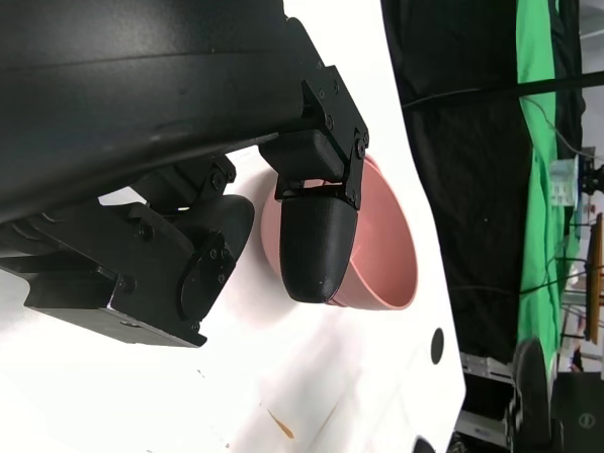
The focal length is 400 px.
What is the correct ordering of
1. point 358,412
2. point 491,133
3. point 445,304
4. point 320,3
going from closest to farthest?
point 320,3 < point 358,412 < point 445,304 < point 491,133

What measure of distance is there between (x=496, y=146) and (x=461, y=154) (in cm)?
7.1

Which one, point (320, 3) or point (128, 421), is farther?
point (320, 3)

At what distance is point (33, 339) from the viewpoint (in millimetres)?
203

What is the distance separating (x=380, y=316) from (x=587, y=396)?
4.122ft

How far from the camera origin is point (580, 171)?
3.827ft

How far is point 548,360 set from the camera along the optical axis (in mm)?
1065

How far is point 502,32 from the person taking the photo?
2.471 ft

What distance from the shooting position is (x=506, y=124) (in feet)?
2.66

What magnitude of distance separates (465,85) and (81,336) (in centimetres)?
82.8

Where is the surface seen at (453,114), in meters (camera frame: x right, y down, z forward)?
(0.325, -0.240, 0.847)

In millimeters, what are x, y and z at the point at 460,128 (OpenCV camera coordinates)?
(342, -211, 853)

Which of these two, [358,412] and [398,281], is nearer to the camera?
[398,281]

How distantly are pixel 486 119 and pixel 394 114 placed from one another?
0.41m

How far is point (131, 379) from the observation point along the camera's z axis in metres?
0.24

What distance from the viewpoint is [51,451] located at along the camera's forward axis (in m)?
0.21

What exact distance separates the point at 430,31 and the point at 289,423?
77.0 cm

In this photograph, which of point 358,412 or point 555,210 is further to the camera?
point 555,210

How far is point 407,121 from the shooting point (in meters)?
0.90

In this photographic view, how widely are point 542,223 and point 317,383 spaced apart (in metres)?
0.74

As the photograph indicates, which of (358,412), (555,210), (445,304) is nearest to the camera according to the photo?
(358,412)

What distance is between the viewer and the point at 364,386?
0.47m

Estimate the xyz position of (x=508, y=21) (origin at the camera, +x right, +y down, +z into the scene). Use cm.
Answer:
(39.1, -38.9, 74.3)
